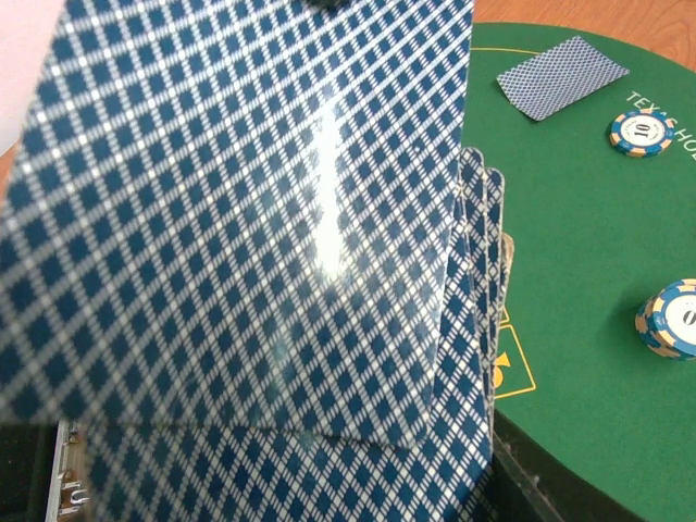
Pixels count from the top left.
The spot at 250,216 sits 6 centimetres from the camera.
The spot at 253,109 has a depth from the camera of 6 centimetres.
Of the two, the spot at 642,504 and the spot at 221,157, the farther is the spot at 642,504.
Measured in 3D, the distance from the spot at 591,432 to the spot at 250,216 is 26 centimetres.
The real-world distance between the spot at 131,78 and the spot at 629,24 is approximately 45 centimetres.
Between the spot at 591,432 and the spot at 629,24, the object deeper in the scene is the spot at 629,24.
